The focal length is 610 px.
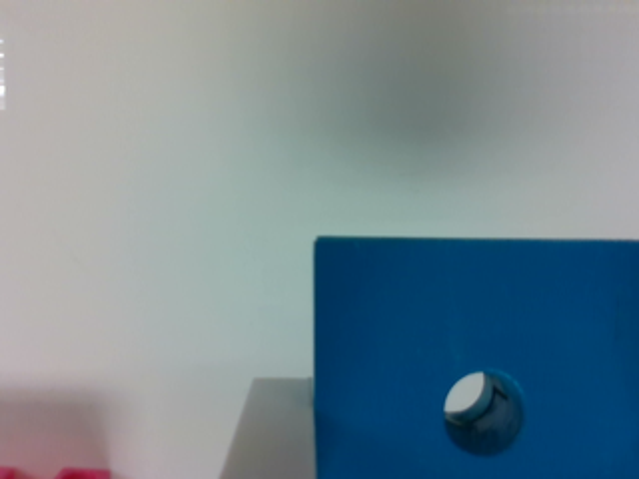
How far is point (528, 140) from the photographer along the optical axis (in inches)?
9.50

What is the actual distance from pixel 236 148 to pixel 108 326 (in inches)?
3.41

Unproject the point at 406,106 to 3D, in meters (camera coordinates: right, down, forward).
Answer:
(0.033, -0.051, 0.240)

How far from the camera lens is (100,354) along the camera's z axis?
24.4 centimetres

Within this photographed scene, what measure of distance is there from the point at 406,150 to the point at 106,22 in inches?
4.92

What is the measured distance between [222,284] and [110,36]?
104 millimetres

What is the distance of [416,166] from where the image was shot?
241 millimetres

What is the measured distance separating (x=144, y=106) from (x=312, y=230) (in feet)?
0.27

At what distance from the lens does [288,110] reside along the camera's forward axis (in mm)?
239

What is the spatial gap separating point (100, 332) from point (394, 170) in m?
0.13

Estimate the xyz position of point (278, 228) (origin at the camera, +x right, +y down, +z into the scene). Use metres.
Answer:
(-0.017, -0.004, 0.242)

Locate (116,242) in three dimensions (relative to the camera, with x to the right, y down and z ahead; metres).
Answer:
(-0.080, 0.002, 0.242)

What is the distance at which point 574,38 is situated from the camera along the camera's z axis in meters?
0.24

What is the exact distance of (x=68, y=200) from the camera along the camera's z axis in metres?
0.24

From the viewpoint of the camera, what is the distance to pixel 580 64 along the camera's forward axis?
0.24 meters

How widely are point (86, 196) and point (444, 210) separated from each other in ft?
0.46

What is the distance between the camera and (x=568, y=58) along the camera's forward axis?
23.9cm

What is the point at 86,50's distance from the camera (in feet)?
0.78
